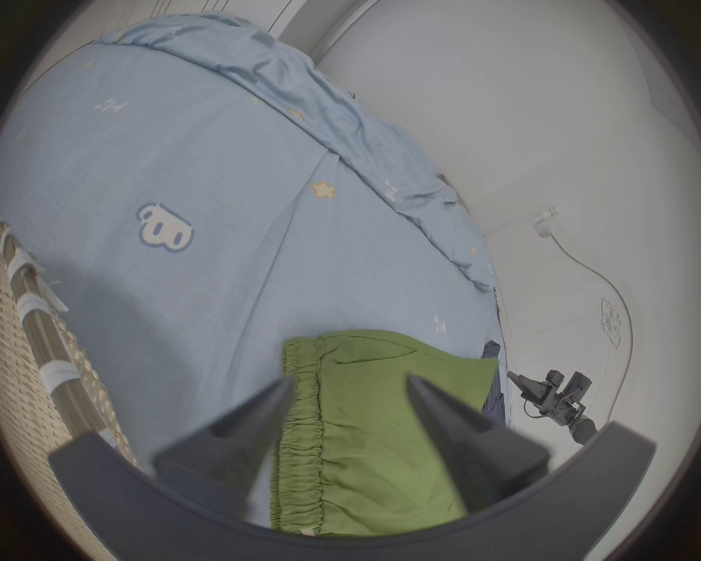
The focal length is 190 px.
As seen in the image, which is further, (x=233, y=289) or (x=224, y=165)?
(x=224, y=165)

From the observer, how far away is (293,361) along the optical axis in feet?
0.43

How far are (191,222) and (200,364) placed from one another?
10.8 centimetres

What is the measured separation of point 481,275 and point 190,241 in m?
0.76

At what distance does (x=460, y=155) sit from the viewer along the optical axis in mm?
1086

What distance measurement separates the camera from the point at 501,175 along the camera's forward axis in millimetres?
1117

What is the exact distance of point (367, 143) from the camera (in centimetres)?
31.9

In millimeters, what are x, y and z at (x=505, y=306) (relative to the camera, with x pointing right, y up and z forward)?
(833, -141, 838)

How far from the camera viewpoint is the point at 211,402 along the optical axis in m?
0.09

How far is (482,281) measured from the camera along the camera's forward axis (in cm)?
60.6

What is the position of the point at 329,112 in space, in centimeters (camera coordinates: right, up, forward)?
(-3.9, 31.4, 28.0)

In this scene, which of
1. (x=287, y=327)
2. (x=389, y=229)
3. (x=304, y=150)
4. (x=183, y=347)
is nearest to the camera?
(x=183, y=347)

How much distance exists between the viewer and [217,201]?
0.14m

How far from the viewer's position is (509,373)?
2.135 ft

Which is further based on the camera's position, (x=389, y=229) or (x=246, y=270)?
(x=389, y=229)

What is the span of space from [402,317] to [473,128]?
1.46 meters

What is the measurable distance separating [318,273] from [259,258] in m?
0.06

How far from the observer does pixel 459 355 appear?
0.35m

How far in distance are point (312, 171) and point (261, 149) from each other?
3.01 inches

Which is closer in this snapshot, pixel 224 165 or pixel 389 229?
pixel 224 165

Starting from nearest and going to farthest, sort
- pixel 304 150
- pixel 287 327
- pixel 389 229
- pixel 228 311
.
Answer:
pixel 228 311
pixel 287 327
pixel 304 150
pixel 389 229

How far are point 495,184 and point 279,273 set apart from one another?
178.5cm

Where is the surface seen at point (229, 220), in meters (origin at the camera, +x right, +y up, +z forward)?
(-0.106, 0.053, 0.144)
